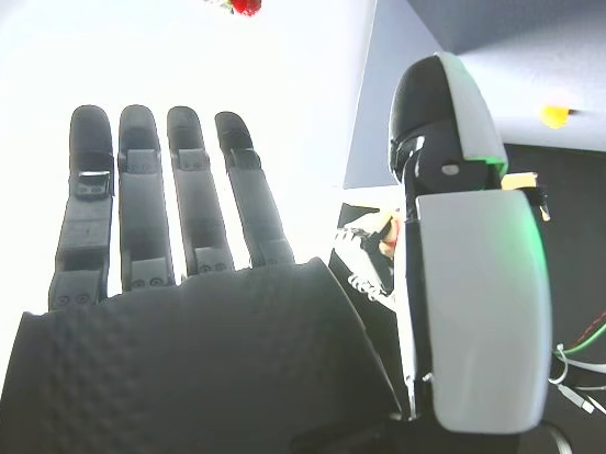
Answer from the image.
Q1. How far does the camera sit from the point at (30,254) (cm)? Round it.
A1. Judging by eye, the point at (30,254) is 34 centimeters from the camera.

Q2. How much distance separates the camera from the point at (391,63) (cm)? Round it.
A2. The point at (391,63) has a depth from the camera of 31 centimeters.

Q3. whats closer to the camera the point at (111,71) or the point at (356,157)
A3. The nearer to the camera, of the point at (111,71) and the point at (356,157), is the point at (356,157).

